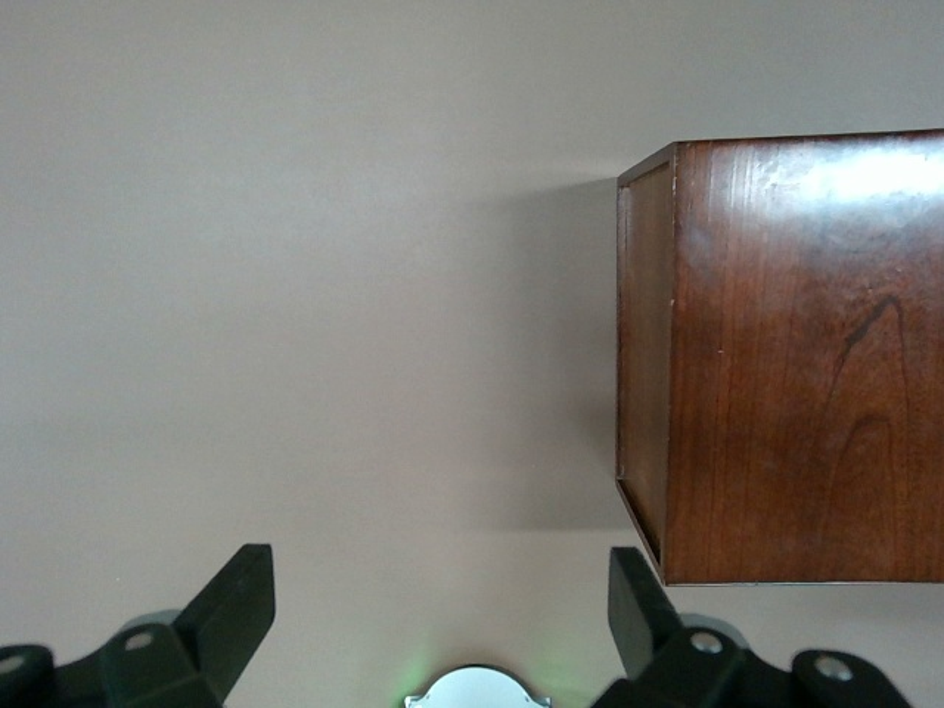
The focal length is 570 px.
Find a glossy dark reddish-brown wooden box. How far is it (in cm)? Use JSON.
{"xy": [782, 406], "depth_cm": 43.0}
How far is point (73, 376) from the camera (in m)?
0.681
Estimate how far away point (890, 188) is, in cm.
39.9
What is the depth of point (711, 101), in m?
0.588
